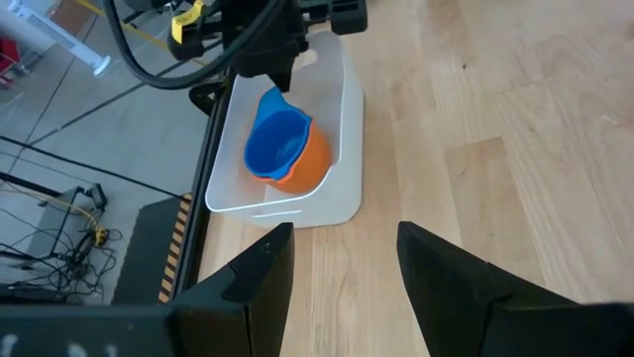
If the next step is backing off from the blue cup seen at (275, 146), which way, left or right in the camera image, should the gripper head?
right
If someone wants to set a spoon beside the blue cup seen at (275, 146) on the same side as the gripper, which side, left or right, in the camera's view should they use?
right
